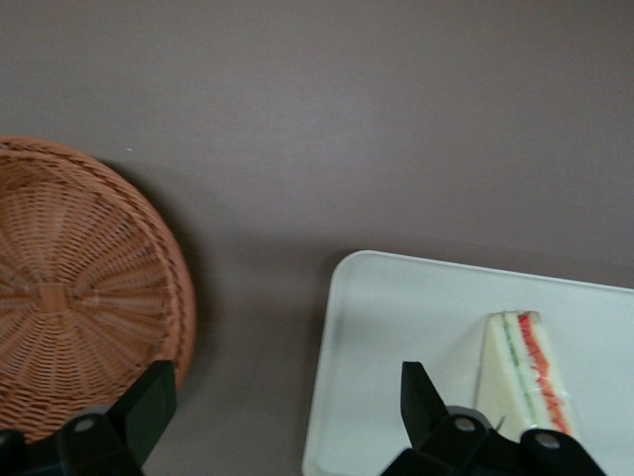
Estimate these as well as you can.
Compute the depth of pixel (x=475, y=353) in camera coordinates.
A) 39 centimeters
B) 23 centimeters
C) 14 centimeters
-> A
quick check: the cream tray @ (x=396, y=307) or pixel (x=528, y=431) closer to cam?
A) pixel (x=528, y=431)
B) the cream tray @ (x=396, y=307)
-> A
Let me check the distance from pixel (x=383, y=233) to pixel (x=528, y=431).
A) 5 centimeters
B) 8 centimeters
C) 15 centimeters
D) 28 centimeters
-> D
Which is at less depth: pixel (x=353, y=453) or the sandwich @ (x=520, y=372)?
A) pixel (x=353, y=453)
B) the sandwich @ (x=520, y=372)
-> B
For this image, determine the depth of the reddish-brown wicker basket @ (x=69, y=297).
A) 37 centimeters
B) 65 centimeters
C) 21 centimeters
D) 12 centimeters
-> A
how far is it the sandwich @ (x=520, y=372) to the cream tray @ (x=396, y=307)
A) 12 centimeters
B) 61 centimeters
C) 21 centimeters
D) 36 centimeters
-> A
Between pixel (x=353, y=453) and the reddish-brown wicker basket @ (x=69, y=297), how far is it?
A) 21 centimeters
B) 33 centimeters
-> B
